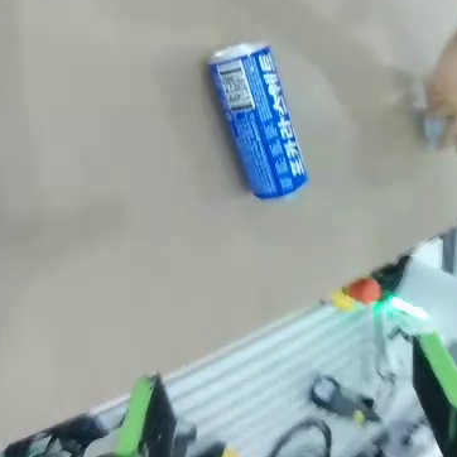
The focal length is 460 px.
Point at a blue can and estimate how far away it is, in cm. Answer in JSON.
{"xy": [244, 67], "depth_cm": 36.7}
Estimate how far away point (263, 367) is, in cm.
70.7
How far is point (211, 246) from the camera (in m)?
0.433
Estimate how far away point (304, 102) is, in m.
0.479
